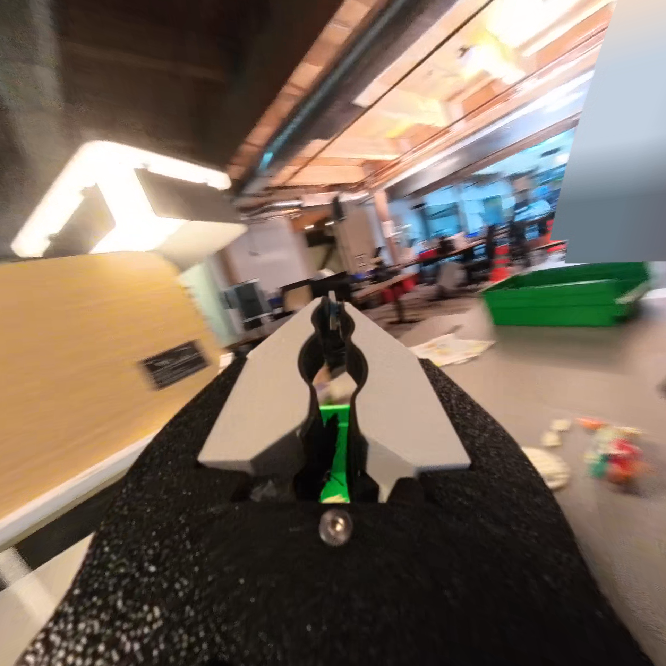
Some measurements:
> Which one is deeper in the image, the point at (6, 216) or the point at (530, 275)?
the point at (6, 216)
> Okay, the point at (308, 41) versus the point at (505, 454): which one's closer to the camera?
the point at (505, 454)
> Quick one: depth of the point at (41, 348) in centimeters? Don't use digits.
twenty-seven centimetres
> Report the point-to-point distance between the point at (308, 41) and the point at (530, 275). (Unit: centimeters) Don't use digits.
two hundred eighty-six centimetres
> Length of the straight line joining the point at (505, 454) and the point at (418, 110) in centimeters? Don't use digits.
six hundred twenty-three centimetres
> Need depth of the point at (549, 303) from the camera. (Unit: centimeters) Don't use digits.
sixty-five centimetres
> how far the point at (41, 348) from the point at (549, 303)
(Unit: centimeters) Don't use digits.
eighty-eight centimetres
